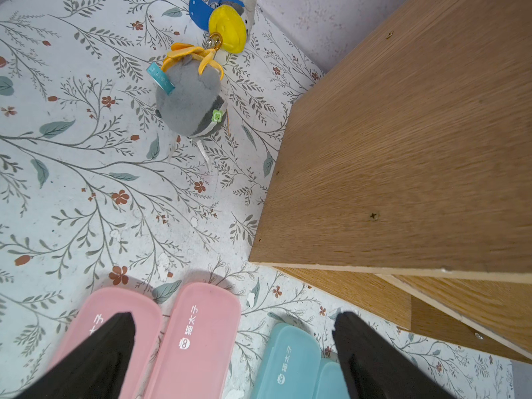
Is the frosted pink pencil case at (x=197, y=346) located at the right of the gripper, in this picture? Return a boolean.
false

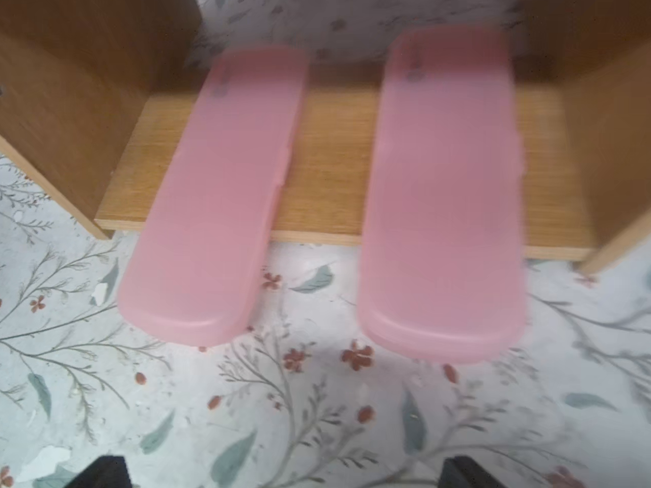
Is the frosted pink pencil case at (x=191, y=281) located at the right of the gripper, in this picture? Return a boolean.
false

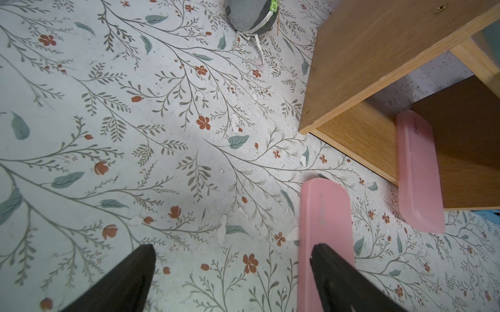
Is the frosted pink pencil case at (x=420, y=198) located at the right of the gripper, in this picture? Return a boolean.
true

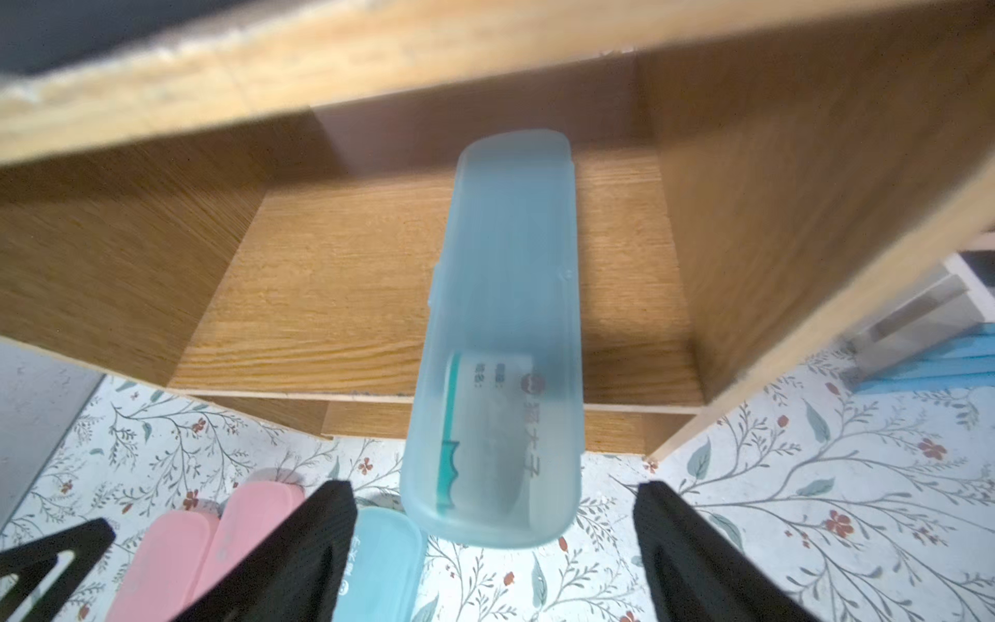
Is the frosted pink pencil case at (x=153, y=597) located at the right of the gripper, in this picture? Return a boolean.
false

